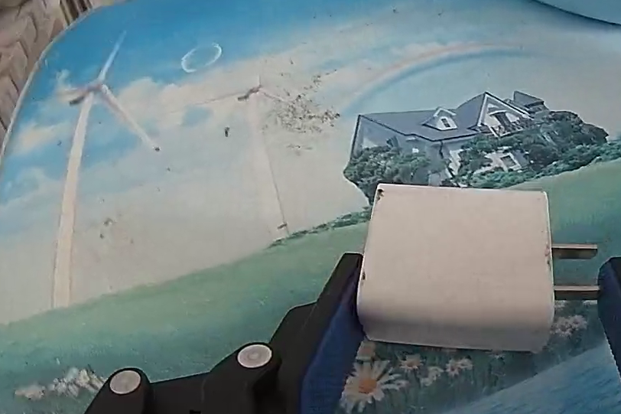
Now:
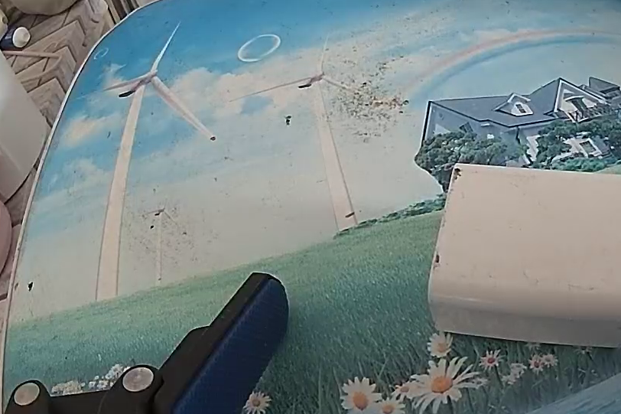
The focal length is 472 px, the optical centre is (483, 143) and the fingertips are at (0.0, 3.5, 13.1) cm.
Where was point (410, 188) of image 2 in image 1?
[338, 200]
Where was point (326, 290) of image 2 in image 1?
[260, 298]
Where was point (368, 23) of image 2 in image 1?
[305, 34]
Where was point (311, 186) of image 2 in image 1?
[247, 198]
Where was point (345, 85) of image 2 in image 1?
[280, 98]
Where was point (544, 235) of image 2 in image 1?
[459, 254]
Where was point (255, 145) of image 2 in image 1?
[195, 156]
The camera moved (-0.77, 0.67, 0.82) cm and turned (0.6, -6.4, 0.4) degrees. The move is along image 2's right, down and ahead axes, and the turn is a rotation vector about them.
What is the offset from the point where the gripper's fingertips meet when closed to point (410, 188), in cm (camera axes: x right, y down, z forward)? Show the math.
Match in image 1: (338, 200)
Lens distortion: too large to triangulate
Depth ~ 14.0 cm
Right of the camera = (x - centre x) * depth / focal length = (410 - 483) * 14.0 / 472 = -2.2 cm
Down from the camera = (y - centre y) * depth / focal length = (188 - 143) * 14.0 / 472 = 1.3 cm
Offset = (right, down, depth) - fingertips = (-2.2, 1.3, 14.0) - (0.0, 3.5, 13.1) = (-2.2, -2.2, 0.9) cm
Between the fingers? no
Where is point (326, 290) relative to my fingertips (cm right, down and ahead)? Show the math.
Match in image 1: (260, 298)
Lens distortion: too large to triangulate
Depth ~ 11.6 cm
Right of the camera ~ -4.2 cm
Down from the camera ~ 3.9 cm
Offset = (right, down, depth) - fingertips = (-4.2, 3.9, 11.6) - (0.0, 3.5, 13.1) = (-4.2, 0.4, -1.5) cm
Between the fingers? maybe
